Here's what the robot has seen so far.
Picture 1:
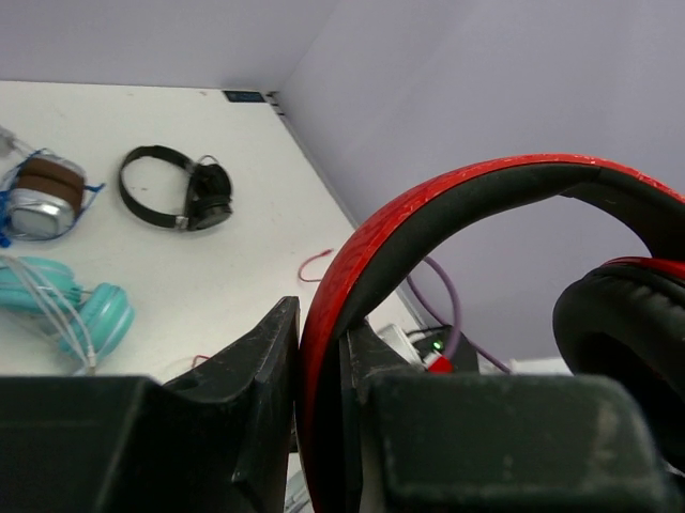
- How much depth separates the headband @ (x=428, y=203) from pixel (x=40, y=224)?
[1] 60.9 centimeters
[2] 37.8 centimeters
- [2]
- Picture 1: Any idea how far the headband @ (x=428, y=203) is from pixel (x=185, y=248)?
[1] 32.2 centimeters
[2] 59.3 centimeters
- [2]
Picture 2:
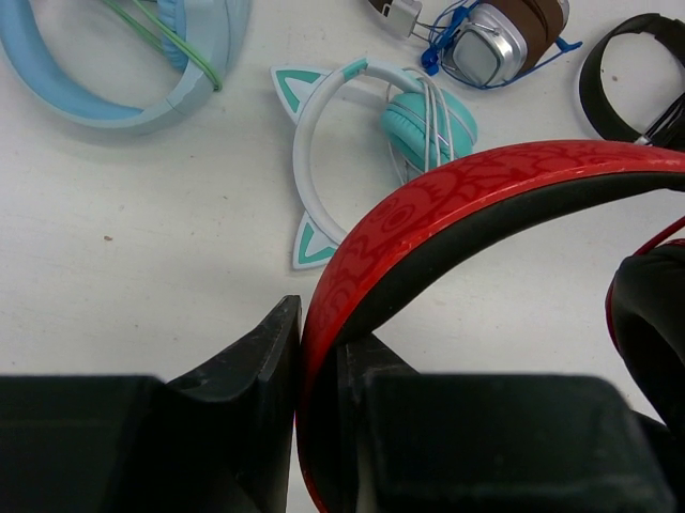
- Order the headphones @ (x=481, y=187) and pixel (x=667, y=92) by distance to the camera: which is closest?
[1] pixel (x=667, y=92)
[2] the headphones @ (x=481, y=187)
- [2]
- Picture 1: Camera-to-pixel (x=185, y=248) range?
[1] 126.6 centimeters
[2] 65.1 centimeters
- [2]
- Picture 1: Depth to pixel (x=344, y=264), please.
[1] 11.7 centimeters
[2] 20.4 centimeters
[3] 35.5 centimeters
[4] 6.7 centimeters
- [1]
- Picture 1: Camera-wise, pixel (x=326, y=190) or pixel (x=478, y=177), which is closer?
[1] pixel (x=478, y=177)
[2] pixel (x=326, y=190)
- [1]
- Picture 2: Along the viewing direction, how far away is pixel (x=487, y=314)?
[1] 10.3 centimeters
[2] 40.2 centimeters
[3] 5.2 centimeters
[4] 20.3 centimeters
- [2]
